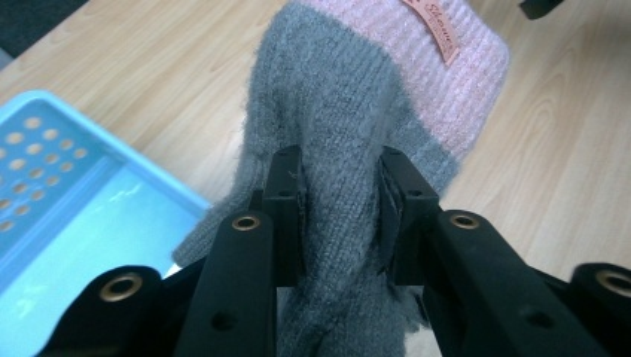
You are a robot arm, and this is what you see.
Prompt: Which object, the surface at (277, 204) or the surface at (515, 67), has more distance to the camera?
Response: surface at (515, 67)

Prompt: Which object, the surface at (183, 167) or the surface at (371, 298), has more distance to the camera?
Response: surface at (183, 167)

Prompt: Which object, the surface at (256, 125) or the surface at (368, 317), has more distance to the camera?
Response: surface at (256, 125)

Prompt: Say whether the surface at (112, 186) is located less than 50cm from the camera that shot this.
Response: Yes.

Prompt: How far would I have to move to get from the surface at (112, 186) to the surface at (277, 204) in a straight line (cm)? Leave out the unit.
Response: 27.1

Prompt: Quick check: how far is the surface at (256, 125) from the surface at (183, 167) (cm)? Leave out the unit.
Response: 20.2

